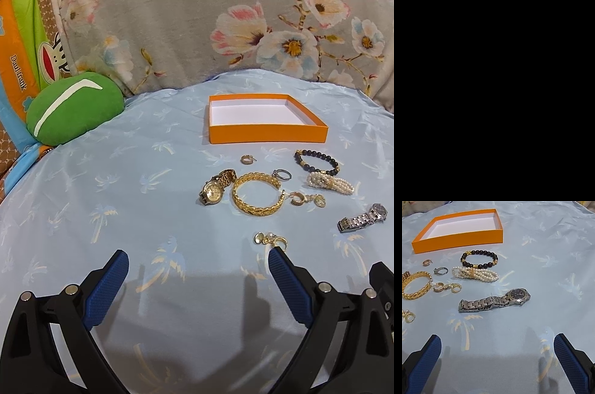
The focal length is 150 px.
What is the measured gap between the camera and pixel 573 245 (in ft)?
0.988

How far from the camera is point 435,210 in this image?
51.1cm

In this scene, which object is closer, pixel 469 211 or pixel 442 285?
pixel 442 285

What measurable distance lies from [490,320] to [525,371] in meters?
0.068

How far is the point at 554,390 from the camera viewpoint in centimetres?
10.7

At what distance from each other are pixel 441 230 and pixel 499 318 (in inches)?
14.01

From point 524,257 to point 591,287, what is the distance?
0.131 metres

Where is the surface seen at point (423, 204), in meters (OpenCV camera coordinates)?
(-0.340, -0.425, 0.515)

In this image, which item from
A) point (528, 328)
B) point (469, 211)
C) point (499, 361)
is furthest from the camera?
point (469, 211)

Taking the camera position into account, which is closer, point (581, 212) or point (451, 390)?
point (451, 390)

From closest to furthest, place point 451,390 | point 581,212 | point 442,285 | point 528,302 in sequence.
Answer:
point 451,390
point 528,302
point 442,285
point 581,212

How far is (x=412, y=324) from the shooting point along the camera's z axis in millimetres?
163

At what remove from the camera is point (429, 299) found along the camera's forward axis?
193 mm

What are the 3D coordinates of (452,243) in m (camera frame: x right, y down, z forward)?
(-0.097, -0.115, 0.292)

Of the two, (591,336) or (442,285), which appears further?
(442,285)

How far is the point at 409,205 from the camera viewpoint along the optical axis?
1.642 ft

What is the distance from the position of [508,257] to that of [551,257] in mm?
83

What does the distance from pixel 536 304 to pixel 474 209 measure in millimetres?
453

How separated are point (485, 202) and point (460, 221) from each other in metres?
0.142

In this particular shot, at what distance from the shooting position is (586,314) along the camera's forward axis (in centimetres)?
16.4

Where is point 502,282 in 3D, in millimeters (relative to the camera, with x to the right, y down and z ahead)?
(5, -22, 212)

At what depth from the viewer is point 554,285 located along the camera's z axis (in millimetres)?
203

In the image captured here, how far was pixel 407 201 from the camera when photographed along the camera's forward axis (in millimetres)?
484
